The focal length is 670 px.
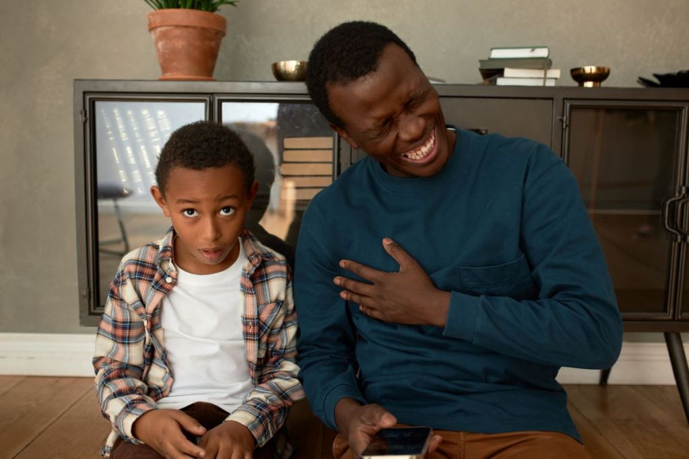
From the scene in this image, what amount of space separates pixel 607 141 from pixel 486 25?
0.62 metres

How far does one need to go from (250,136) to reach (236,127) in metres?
0.05

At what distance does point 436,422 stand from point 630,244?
114 centimetres

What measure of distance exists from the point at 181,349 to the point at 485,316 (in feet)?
2.27

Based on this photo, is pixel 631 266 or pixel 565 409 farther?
pixel 631 266

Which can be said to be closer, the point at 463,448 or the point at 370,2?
the point at 463,448

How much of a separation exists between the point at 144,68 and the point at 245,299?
1217mm

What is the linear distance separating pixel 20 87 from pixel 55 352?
3.11ft

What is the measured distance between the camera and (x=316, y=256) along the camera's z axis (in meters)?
1.34

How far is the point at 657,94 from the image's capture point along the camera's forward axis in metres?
1.92

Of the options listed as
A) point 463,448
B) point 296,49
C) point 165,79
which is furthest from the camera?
point 296,49

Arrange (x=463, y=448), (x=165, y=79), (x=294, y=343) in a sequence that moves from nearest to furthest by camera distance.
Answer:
(x=463, y=448), (x=294, y=343), (x=165, y=79)

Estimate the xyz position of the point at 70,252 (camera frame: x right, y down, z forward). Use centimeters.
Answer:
(-98, 8, 240)

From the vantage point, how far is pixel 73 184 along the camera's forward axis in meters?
2.37

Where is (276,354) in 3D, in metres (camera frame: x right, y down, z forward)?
(-0.15, 0.28, 1.49)

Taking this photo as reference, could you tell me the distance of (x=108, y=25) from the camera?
2295mm

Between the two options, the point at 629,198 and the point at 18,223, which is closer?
the point at 629,198

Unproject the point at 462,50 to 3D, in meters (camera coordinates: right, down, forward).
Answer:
(0.41, -0.62, 2.30)

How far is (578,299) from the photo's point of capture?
1093 mm

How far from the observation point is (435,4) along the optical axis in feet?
7.48

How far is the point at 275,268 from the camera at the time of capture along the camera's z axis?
1500mm

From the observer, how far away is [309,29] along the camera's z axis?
2.29 meters

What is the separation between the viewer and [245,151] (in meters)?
1.46
